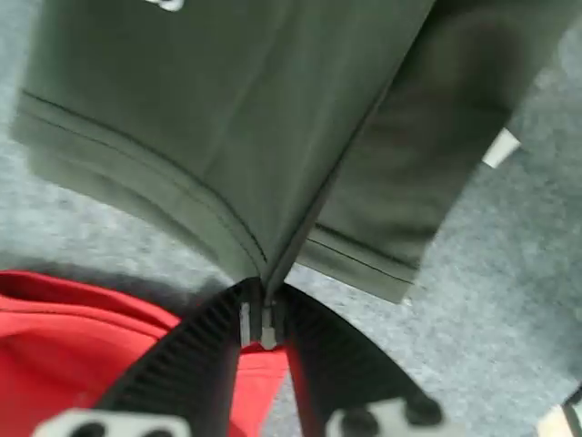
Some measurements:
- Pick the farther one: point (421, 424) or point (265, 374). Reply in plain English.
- Point (265, 374), by depth.
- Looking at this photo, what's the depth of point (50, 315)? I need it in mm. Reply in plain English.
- 184 mm, roughly.
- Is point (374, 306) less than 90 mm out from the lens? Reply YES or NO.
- NO
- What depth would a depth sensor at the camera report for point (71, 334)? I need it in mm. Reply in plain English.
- 193 mm from the camera.
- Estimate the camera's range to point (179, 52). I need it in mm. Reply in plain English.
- 147 mm or so.
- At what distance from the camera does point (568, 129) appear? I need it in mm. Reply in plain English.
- It's about 174 mm away.
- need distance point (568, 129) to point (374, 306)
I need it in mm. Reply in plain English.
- I get 116 mm.
